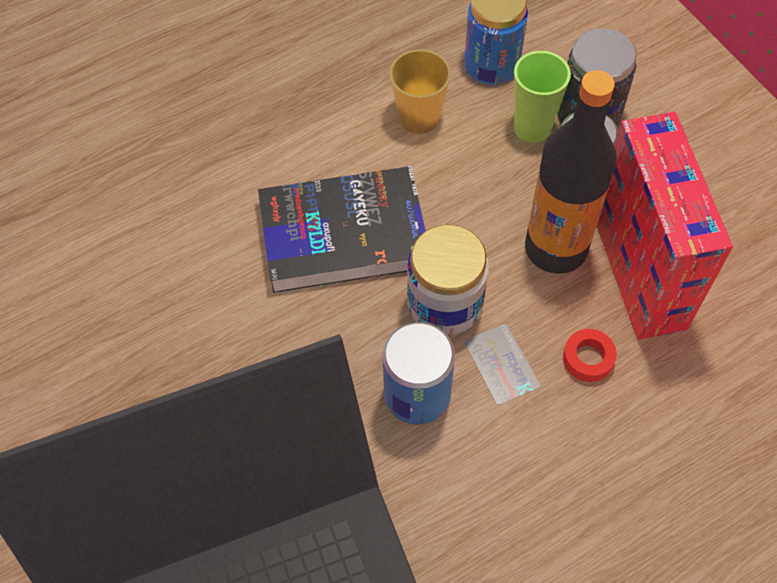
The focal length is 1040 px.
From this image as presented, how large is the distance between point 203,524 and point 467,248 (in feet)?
1.294

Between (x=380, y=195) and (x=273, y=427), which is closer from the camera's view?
(x=273, y=427)

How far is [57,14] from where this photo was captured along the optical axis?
265.1 centimetres

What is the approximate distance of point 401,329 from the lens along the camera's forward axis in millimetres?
1072

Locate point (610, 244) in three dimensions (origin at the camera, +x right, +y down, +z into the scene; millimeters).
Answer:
(259, -54, 1215)

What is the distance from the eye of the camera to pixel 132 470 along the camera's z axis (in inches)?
38.04

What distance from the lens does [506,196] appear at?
4.192ft

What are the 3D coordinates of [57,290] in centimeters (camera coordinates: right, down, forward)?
(-38.9, -0.1, 122.4)

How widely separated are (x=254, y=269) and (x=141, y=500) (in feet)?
1.113

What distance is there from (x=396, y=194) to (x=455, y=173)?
0.304 feet

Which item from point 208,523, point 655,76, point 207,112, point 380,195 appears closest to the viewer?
point 208,523

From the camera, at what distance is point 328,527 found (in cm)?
107.5

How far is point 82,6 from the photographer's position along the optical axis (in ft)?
8.735

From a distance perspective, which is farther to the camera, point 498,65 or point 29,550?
point 498,65

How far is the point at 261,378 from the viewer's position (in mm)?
952

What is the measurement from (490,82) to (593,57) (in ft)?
0.542

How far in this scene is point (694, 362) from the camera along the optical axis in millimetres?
1170
